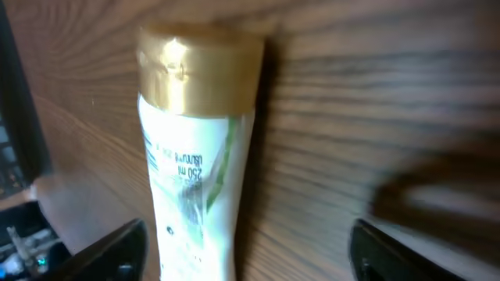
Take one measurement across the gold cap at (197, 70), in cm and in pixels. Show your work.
Physical span: about 4.4 cm
Endpoints: (139, 63), (258, 78)
Span in the image = sqrt((258 - 139)^2 + (78 - 63)^2) = 120 px
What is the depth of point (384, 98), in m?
0.087
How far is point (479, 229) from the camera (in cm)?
8.0
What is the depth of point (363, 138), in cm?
9.5
